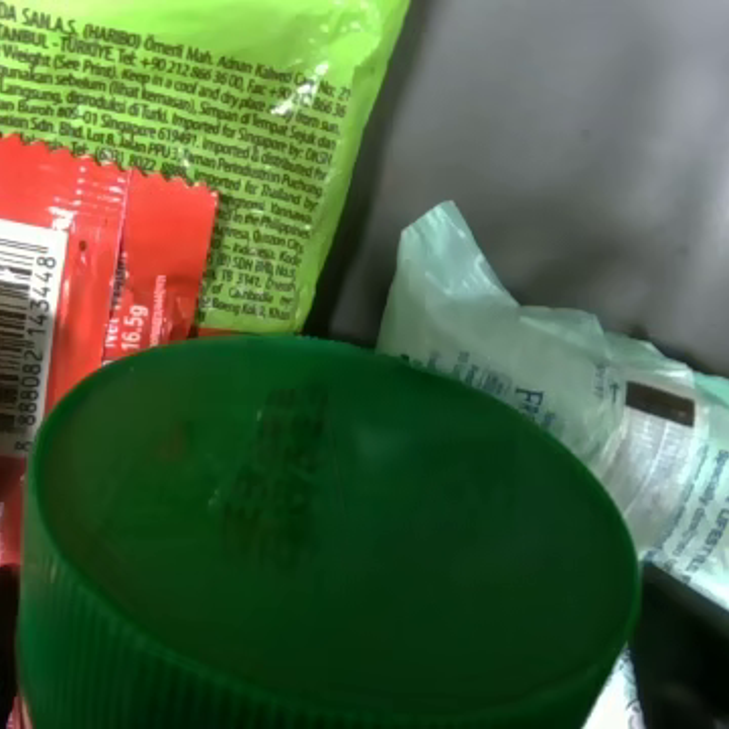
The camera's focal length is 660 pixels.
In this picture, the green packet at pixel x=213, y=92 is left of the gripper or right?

Easy: left.

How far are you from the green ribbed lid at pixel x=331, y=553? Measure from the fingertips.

3.6 centimetres away.

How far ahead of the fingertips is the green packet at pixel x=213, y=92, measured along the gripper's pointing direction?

That'd be 2.4 centimetres.

